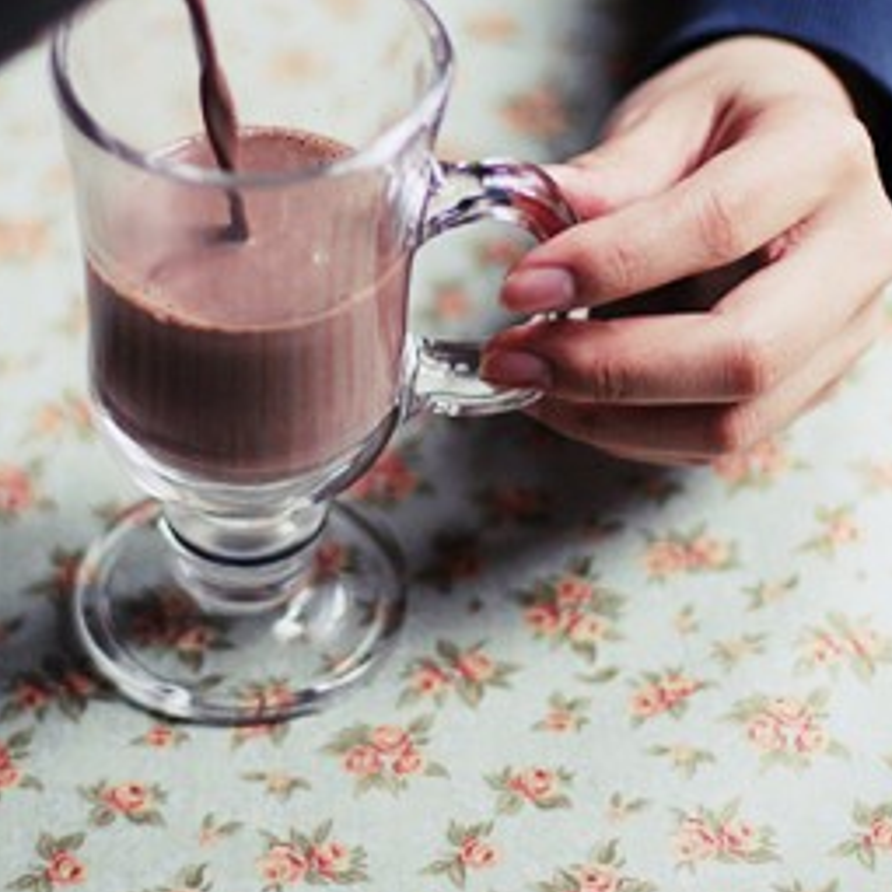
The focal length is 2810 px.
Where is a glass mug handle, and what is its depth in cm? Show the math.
Location: (470, 208)
Edge pixels: (449, 414), (508, 162)
Apparent size = sqrt((508 - 449)**2 + (414 - 162)**2) = 259 px
Real size ~ 5.2 cm
Depth = focal length * real size / apparent size = 2810 * 5.2 / 259 = 56.4 cm
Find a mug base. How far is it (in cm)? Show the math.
Location: (236, 641)
Edge pixels: (75, 627), (400, 620)
Apparent size = sqrt((400 - 75)**2 + (627 - 620)**2) = 325 px
Real size ~ 6.9 cm
Depth = focal length * real size / apparent size = 2810 * 6.9 / 325 = 59.7 cm
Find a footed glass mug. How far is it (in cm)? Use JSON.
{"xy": [264, 316], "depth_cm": 53.9}
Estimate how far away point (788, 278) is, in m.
0.573
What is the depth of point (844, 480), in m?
0.612
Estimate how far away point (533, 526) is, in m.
0.608
